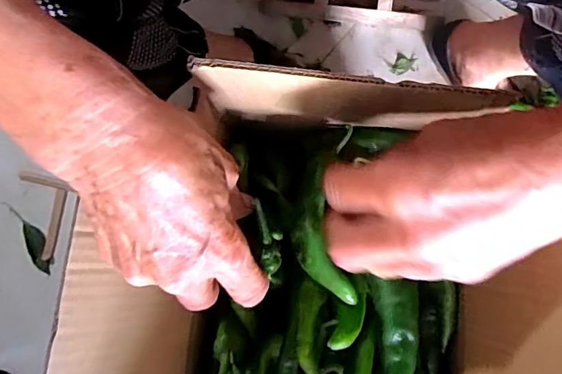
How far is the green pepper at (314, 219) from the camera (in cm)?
29.1
